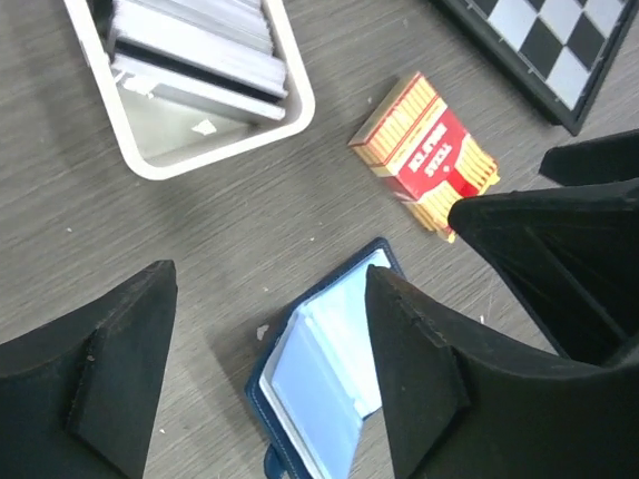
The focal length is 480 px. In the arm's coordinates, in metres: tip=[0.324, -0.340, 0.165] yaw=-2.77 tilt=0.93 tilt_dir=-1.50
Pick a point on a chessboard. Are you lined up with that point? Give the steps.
Chessboard: pixel (541, 0)
Where the gripper would land if lowered vertically: (177, 244)
Offset right in the picture ~ 0.267 m
Offset up in the picture ~ 0.179 m
Picture right, in the arm's axes = (cos(yaw), sin(yaw)) = (cos(-2.77), sin(-2.77)) = (-0.932, -0.363)
Picture up, in the arm's axes = (-sin(yaw), cos(yaw)) = (0.363, -0.932)
Move = offset right * picture right + offset up * picture up = 0.267 * (-0.932, -0.363) + 0.179 * (0.363, -0.932) = (-0.184, -0.264) m
Target = tip + move = (0.324, -0.340) + (-0.184, -0.264) = (0.140, -0.604) m
Distance to move = sqrt((-0.184)**2 + (-0.264)**2) = 0.322 m
Lined up (within 0.02 m)? 0.322 >= 0.02, so no
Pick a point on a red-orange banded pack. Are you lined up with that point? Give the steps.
Red-orange banded pack: pixel (413, 144)
Where the gripper would land if lowered vertically: (177, 244)
Offset right in the picture ~ 0.152 m
Offset up in the picture ~ 0.065 m
Picture right, in the arm's axes = (cos(yaw), sin(yaw)) = (cos(-2.77), sin(-2.77)) = (-0.932, -0.363)
Picture up, in the arm's axes = (-sin(yaw), cos(yaw)) = (0.363, -0.932)
Move = offset right * picture right + offset up * picture up = 0.152 * (-0.932, -0.363) + 0.065 * (0.363, -0.932) = (-0.118, -0.116) m
Target = tip + move = (0.324, -0.340) + (-0.118, -0.116) = (0.206, -0.456) m
Distance to move = sqrt((-0.118)**2 + (-0.116)**2) = 0.165 m
Lined up (within 0.02 m)? 0.165 >= 0.02, so no
